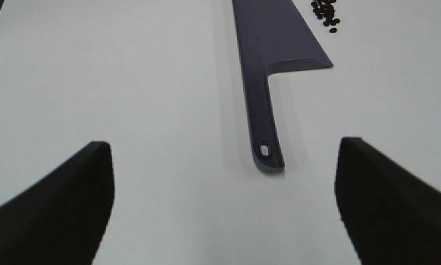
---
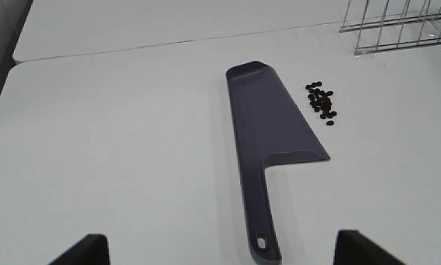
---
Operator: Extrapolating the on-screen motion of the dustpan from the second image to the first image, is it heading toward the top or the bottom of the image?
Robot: The top
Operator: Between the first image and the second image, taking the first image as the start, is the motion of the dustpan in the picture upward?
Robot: No
